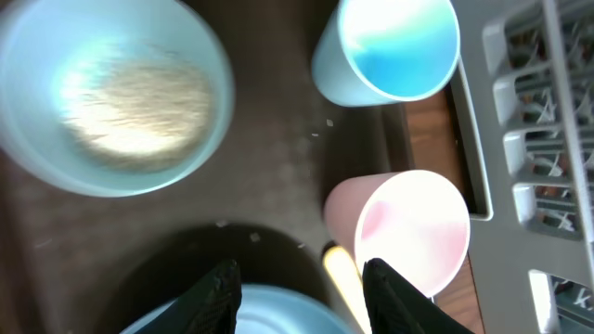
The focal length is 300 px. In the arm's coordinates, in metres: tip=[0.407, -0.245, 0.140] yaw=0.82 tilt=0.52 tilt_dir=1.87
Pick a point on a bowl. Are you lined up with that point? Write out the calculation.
Bowl: pixel (57, 32)
Where the gripper would land: (247, 210)
Gap right in the picture ~ -0.114 m
Gap up in the picture ~ 0.111 m
Picture right, in the arm's axes = (cos(yaw), sin(yaw)) = (cos(0.82), sin(0.82)) = (0.682, 0.731)
Picture up, in the arm's axes = (-sin(yaw), cos(yaw)) = (-0.731, 0.682)
Move = gap right * picture right + gap up * picture up = -0.114 * (0.682, 0.731) + 0.111 * (-0.731, 0.682) = (-0.159, -0.008) m
Target = tip + move = (0.407, -0.245) + (-0.159, -0.008) = (0.248, -0.253) m
Distance to move = sqrt((-0.159)**2 + (-0.008)**2) = 0.159 m
Lined up (within 0.02 m)? 0.159 >= 0.02, so no
